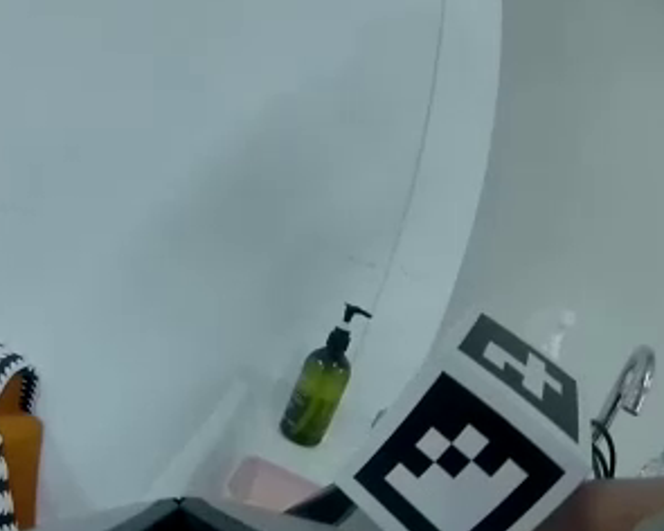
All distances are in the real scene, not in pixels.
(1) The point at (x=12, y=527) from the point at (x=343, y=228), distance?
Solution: The distance is about 74.8cm.
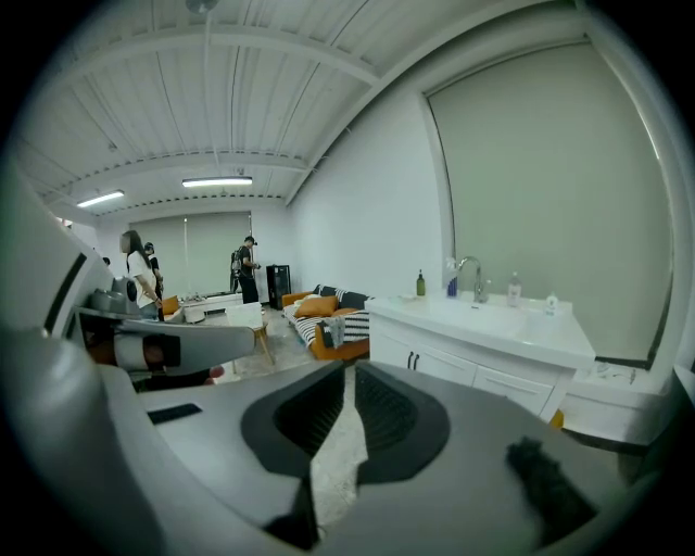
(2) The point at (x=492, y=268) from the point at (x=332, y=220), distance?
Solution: The distance is about 194.6cm.
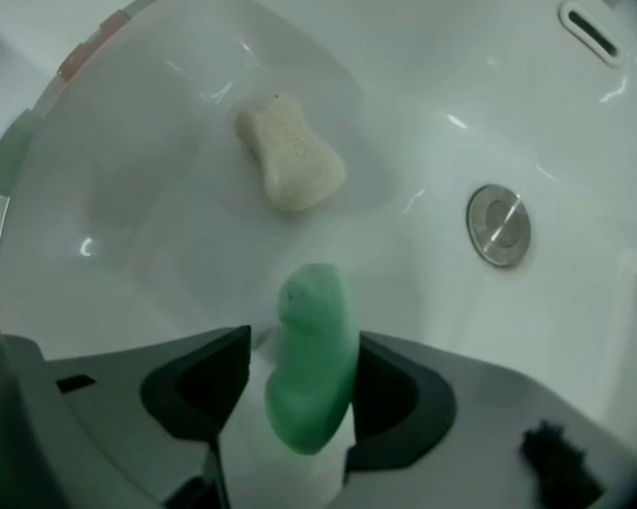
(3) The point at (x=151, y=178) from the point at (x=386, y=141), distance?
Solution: The distance is about 19.1cm.
